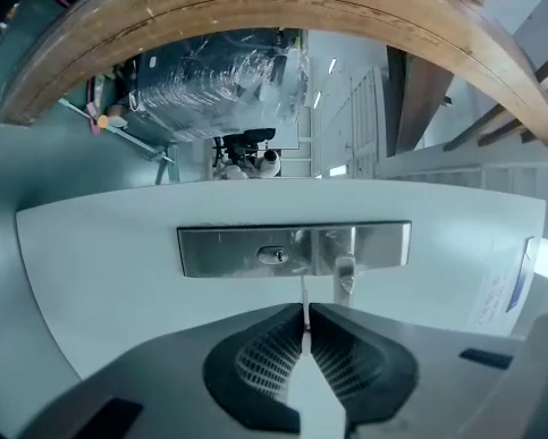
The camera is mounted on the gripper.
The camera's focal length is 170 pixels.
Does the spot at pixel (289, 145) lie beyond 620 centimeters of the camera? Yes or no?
No.
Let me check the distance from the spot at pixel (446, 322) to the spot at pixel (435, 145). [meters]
1.701 meters.
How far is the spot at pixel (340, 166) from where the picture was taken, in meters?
3.674 meters.
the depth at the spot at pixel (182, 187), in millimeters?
223 millimeters.
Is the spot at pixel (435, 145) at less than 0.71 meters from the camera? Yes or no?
No.
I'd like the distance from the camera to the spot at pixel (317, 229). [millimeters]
215 millimeters.
